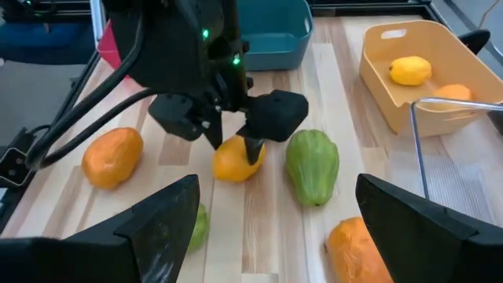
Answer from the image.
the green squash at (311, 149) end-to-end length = 0.10 metres
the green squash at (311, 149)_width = 0.07 metres
